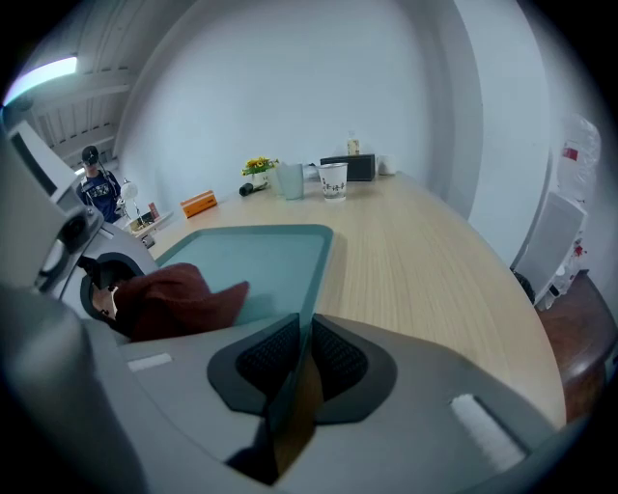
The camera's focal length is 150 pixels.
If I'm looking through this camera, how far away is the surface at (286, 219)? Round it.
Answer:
0.31 m.
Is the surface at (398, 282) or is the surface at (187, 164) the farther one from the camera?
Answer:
The surface at (187, 164).
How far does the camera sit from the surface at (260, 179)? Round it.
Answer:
0.82 m.
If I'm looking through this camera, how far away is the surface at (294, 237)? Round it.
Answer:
0.23 m.
